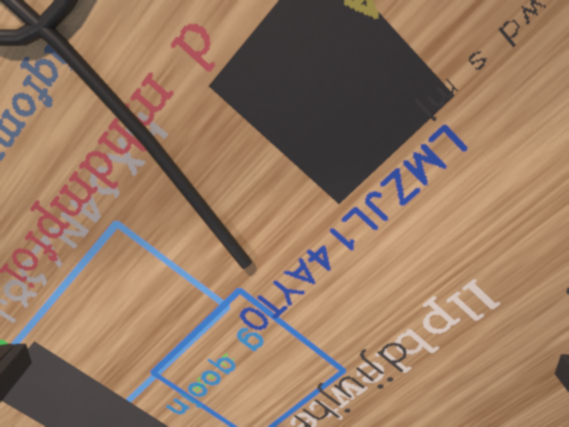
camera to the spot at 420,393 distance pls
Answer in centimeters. 22 centimeters
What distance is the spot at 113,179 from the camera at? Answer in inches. 7 inches
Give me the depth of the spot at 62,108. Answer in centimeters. 16 centimeters
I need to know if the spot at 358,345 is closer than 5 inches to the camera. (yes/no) no
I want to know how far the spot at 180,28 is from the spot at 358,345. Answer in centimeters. 16 centimeters
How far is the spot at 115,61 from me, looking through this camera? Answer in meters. 0.16 meters
